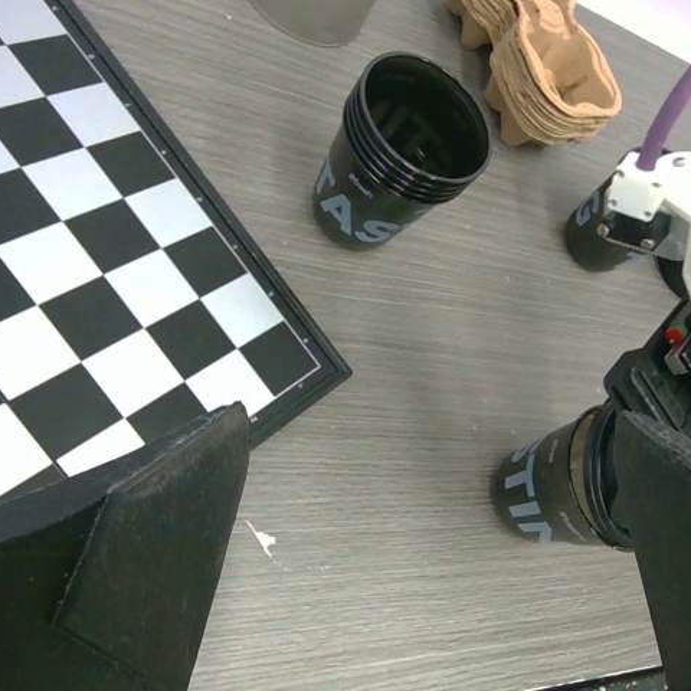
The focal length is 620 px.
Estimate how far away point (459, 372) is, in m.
0.458
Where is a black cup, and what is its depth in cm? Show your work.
Position in the image: (434, 115)
Edges: (320, 223), (460, 83)
Span in the image = √((460 − 320)² + (223 − 83)²) = 198 px
Physical span ≈ 12.8 cm
Distance from the camera = focal length × physical span ÷ span in the image = 620 × 12.8 ÷ 198 = 40.1 cm
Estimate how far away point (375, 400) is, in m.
0.413
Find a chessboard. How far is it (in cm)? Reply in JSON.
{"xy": [65, 308], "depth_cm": 31.4}
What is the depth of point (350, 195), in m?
0.381
